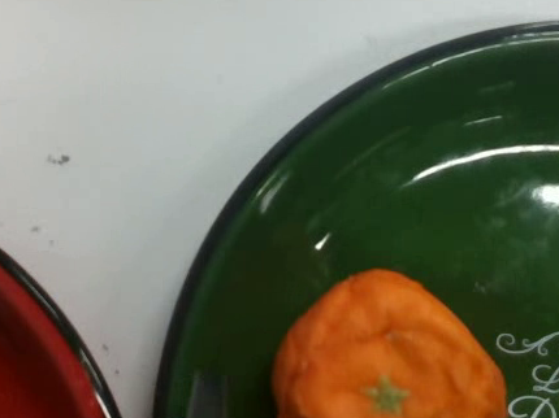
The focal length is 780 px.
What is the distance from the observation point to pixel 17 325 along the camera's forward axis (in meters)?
0.221

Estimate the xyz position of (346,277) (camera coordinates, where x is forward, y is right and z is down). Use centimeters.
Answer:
(24.0, 2.1, 2.1)

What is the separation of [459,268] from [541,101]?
5.6 centimetres

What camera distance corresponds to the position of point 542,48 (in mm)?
229

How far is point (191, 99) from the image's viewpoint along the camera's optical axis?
0.264 meters

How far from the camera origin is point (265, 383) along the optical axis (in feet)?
0.762

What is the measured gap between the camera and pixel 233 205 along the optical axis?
0.224 m

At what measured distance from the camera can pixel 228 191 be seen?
255 mm

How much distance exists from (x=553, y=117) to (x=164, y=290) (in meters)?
0.131

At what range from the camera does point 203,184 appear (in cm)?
25.7

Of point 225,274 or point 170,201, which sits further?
point 170,201

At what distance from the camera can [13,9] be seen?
27.7cm

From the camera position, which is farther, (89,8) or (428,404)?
(89,8)

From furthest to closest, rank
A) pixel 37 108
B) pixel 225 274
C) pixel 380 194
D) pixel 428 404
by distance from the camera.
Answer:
1. pixel 37 108
2. pixel 380 194
3. pixel 225 274
4. pixel 428 404

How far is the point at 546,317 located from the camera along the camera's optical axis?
9.29 inches

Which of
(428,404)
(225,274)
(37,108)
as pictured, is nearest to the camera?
(428,404)

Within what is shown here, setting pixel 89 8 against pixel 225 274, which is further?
pixel 89 8

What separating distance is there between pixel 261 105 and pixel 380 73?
0.157 feet

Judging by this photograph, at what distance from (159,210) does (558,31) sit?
13.1 cm

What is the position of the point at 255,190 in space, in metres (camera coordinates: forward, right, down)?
(0.222, -0.007, -0.005)

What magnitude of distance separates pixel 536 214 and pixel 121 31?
14.9cm

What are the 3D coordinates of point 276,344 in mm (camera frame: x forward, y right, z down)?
(234, -1, 41)

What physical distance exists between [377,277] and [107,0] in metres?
0.138
